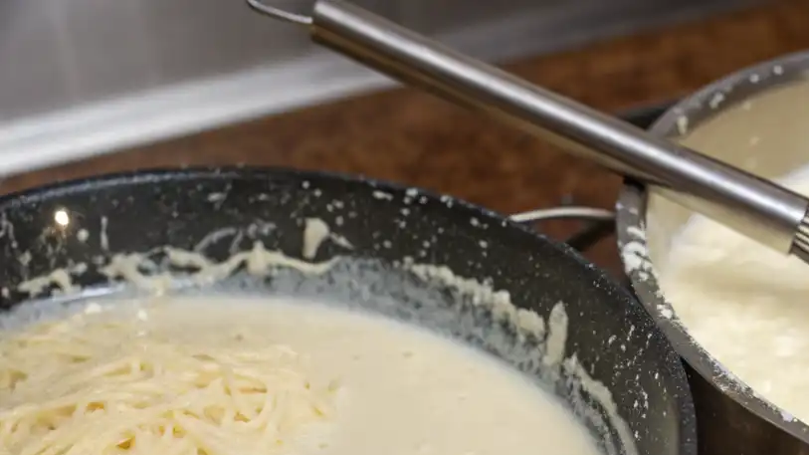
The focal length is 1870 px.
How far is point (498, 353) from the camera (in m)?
0.874
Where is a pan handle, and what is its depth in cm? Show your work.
Pixel: (574, 214)
Edges: (509, 216), (613, 228)
Size in pixels = sqrt((613 - 509)^2 + (228 - 216)^2) = 105 px
True size: about 5.0 cm
Depth = focal length * true size / size in pixels = 1870 * 5.0 / 105 = 89.0 cm
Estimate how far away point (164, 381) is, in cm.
80.6
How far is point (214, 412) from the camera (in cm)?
80.1
